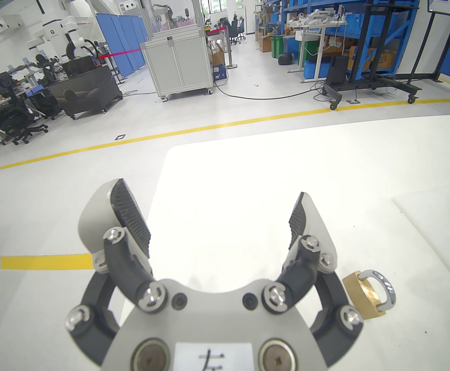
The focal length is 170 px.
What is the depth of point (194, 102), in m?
2.61
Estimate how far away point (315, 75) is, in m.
2.57
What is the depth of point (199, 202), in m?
0.31
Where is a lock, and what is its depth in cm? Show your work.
Pixel: (364, 298)
Endpoints: (359, 271), (383, 314)
Apparent size = sqrt((383 - 359)**2 + (314 - 271)**2) = 49 px
True size ~ 4.4 cm
Depth = focal length * true size / apparent size = 170 * 4.4 / 49 = 15.3 cm
